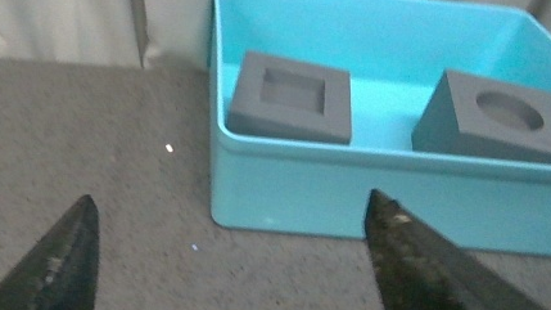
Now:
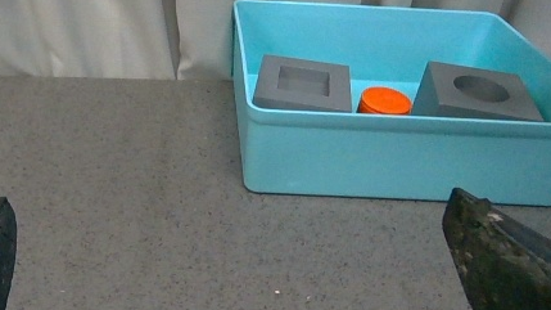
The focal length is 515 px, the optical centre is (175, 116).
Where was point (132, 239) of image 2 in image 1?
hidden
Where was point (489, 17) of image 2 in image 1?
[521, 16]
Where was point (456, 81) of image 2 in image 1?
[479, 99]
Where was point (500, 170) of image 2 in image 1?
[528, 218]
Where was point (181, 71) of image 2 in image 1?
[148, 58]
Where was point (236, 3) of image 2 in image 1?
out of view
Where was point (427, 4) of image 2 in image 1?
out of view
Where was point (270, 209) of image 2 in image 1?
[241, 250]
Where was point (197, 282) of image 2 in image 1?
out of view
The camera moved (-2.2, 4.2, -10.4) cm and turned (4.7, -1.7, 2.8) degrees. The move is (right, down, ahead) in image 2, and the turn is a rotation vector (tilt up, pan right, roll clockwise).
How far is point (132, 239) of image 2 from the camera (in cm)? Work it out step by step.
Same point in image 1: hidden, so can't triangulate
Estimated depth: about 43.8 cm
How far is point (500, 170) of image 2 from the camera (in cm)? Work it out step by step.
Same point in image 1: (528, 218)
Lens distortion: small
Without the rotation = (528, 218) rotated by (-4.7, 1.7, -2.8) degrees = (564, 247)
Parallax in y = 247 - 170 = 77 px
Pixels from centre = 247 - 116 = 131 px
Depth = (focal length * move down - pixels from centre * move ahead) / parallax = (515 * 4.2 - 131 * (-10.4)) / 77 = (2163 - (-1362.4)) / 77 = 3525.4 / 77 = 45.8 cm
